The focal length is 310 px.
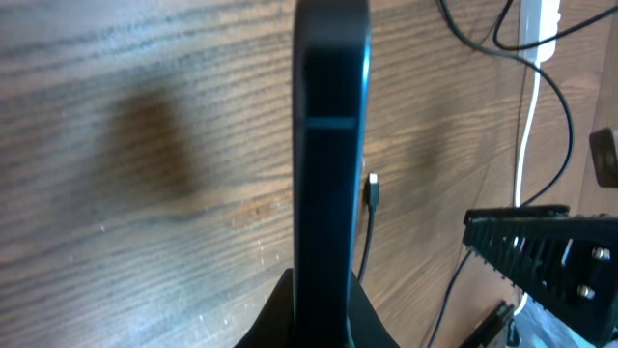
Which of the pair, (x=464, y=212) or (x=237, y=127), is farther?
(x=464, y=212)

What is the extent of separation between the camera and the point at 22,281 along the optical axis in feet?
0.483

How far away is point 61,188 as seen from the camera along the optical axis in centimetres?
14.9

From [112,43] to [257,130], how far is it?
0.294 ft

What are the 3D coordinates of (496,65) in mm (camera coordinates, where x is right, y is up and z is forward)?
(231, 136, 386)

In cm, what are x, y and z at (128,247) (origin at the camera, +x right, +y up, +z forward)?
(-10.0, -4.1, 17.3)

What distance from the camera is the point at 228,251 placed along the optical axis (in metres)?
0.210

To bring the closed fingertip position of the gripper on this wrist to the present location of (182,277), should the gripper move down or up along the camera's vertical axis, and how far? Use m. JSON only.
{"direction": "down", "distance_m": 0.030}

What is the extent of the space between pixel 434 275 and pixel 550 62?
15.28 inches

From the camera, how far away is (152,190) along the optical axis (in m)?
0.174

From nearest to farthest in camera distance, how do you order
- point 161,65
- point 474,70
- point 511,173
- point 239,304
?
1. point 161,65
2. point 239,304
3. point 474,70
4. point 511,173

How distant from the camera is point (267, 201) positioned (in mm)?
222

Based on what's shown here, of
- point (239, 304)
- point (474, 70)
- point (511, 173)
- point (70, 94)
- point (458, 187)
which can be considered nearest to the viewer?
point (70, 94)

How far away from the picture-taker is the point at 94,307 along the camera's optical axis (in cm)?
16.8

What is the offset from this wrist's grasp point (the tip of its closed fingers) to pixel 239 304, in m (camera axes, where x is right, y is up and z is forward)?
(-0.049, -0.059, 0.129)

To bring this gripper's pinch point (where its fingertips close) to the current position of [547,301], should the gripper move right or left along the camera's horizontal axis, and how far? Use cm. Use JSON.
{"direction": "right", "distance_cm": 13.4}

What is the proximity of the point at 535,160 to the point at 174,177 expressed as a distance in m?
0.583

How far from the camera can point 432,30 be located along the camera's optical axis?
0.969 feet

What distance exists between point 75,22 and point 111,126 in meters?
0.048

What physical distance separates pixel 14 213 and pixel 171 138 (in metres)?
0.076

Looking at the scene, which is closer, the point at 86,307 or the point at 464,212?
the point at 86,307

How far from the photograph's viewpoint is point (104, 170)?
0.159 m

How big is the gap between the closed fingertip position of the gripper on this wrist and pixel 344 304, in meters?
0.037

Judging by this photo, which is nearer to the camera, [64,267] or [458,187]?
[64,267]

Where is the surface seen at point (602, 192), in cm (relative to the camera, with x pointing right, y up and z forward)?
(69.8, -4.3, 74.2)

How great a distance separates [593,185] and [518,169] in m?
0.449

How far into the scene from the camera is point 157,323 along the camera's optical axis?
19.0 cm
